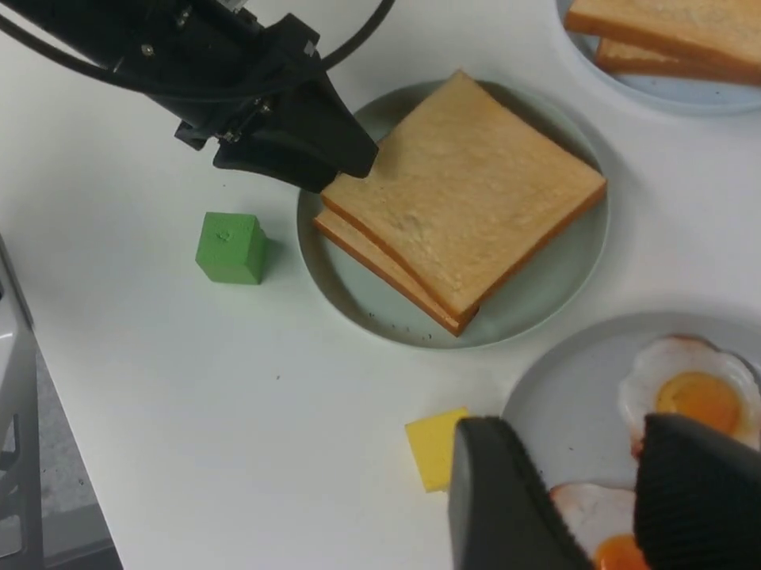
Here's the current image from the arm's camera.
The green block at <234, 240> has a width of 44 millimeters.
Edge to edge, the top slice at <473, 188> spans 110 millimeters.
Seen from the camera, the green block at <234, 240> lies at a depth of 448 millimeters.
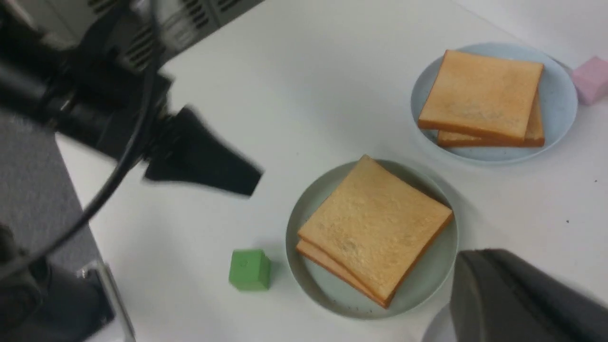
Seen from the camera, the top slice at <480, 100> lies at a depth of 503 millimeters.
